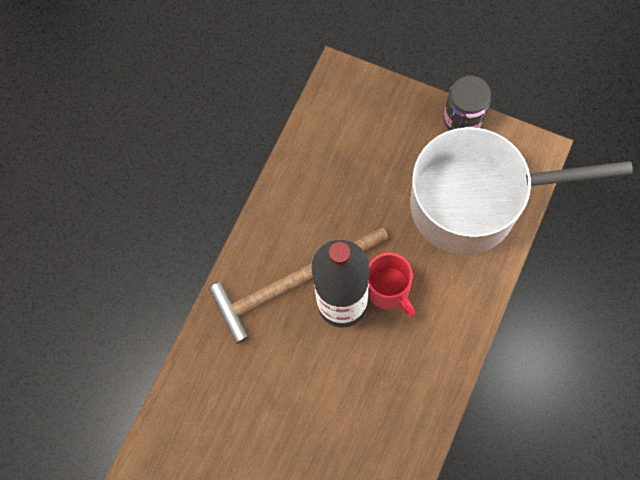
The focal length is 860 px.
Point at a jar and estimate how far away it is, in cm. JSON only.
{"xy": [467, 103], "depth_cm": 153.0}
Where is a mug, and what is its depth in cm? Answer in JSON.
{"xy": [390, 282], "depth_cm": 154.1}
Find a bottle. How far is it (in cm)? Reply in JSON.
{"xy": [341, 282], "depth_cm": 128.3}
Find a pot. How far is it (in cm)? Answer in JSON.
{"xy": [480, 188], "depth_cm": 158.9}
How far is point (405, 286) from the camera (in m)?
1.538
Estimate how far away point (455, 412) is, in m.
1.471
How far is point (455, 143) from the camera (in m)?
1.556
